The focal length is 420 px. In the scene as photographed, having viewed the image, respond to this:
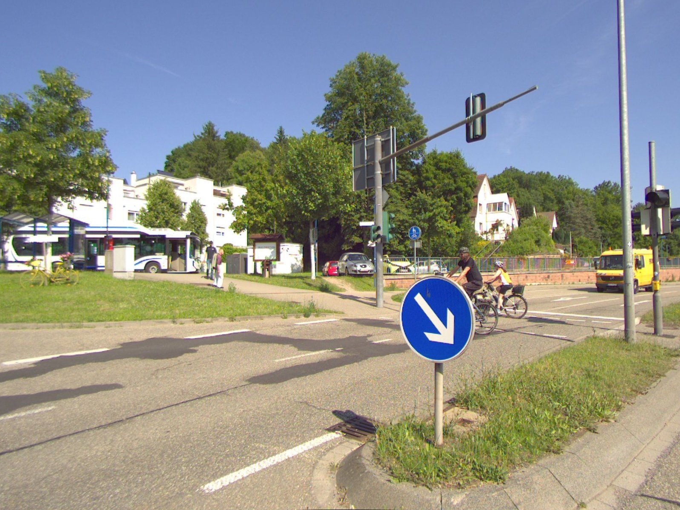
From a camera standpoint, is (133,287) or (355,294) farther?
(355,294)

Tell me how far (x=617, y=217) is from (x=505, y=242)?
3826cm

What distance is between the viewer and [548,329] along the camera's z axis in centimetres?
979

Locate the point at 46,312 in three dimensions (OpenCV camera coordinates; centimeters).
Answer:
(-777, 146, 1125)

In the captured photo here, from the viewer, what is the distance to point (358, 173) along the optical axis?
54.4ft

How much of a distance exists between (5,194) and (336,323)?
1422cm

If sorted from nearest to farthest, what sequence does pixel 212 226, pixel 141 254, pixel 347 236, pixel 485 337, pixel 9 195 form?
pixel 485 337
pixel 9 195
pixel 141 254
pixel 347 236
pixel 212 226

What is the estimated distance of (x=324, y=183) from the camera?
2145 cm

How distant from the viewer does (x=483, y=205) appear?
5593 cm

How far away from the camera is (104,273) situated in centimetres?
1918

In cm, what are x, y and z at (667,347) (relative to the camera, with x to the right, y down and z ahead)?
(533, 145, 667)

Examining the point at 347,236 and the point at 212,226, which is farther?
the point at 212,226

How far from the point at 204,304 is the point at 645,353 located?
11000mm

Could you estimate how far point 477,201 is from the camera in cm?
5470

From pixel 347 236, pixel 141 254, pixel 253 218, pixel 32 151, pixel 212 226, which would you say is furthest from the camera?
pixel 212 226

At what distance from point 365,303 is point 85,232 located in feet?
64.9

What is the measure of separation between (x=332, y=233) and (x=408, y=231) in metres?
33.8

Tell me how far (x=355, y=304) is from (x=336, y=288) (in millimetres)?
5609

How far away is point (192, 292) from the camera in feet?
49.7

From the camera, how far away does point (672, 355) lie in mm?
6324

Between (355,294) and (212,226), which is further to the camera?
(212,226)

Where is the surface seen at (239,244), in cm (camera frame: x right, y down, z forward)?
(-1558, -160, 6554)

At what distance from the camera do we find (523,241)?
4395cm
